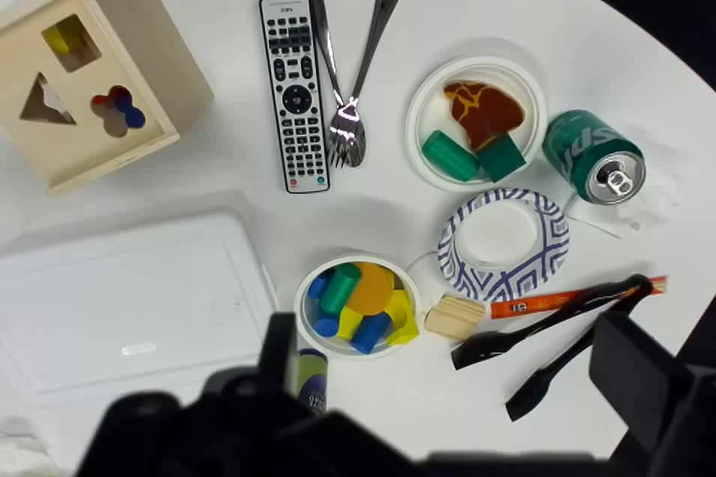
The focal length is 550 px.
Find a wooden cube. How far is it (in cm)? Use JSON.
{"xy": [81, 97], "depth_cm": 45.0}
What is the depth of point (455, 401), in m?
0.827
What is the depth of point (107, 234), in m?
0.549
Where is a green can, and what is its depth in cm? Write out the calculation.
Pixel: (594, 157)
Edges: (571, 186), (614, 129)
Size in pixels = √((614 − 571)² + (186 − 129)²) = 71 px
Real size ≈ 6.5 cm
Depth = focal length × real size ÷ size in pixels = 550 × 6.5 ÷ 71 = 50.4 cm
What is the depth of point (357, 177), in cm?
64.1
